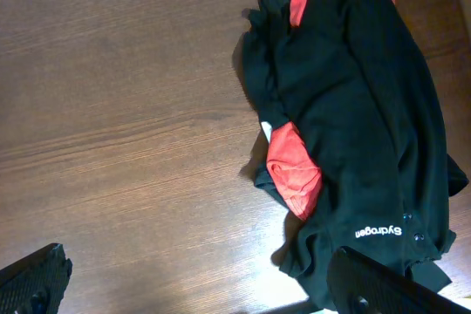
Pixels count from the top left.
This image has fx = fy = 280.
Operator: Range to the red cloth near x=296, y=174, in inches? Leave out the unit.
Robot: 16.4
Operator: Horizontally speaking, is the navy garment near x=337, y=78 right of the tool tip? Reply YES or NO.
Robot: YES.
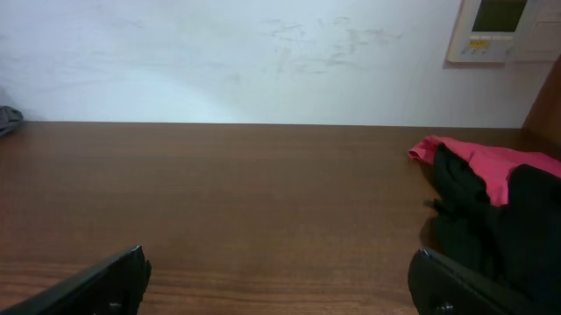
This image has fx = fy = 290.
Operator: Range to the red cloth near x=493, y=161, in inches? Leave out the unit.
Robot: 15.7
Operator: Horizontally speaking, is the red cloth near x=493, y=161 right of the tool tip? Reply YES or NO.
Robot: YES.
